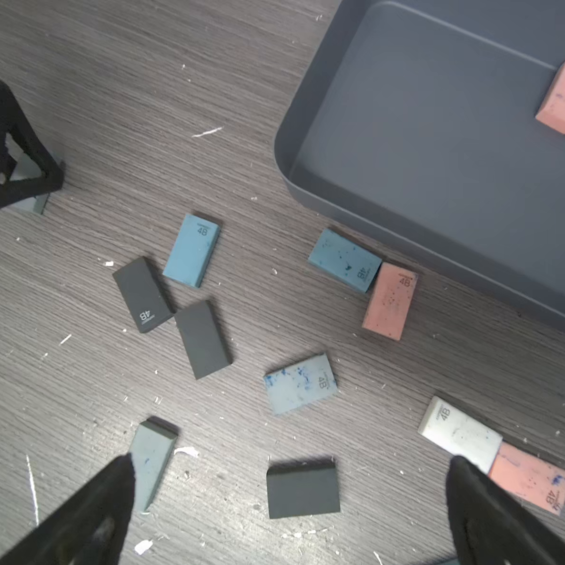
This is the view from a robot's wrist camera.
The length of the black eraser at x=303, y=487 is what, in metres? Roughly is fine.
Approximately 0.04 metres.
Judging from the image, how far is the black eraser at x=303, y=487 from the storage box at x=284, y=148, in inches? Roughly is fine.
I'd say 8 inches.
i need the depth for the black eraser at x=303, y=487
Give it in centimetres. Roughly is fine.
20 centimetres.
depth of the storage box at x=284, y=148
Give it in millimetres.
It's 213 millimetres away.
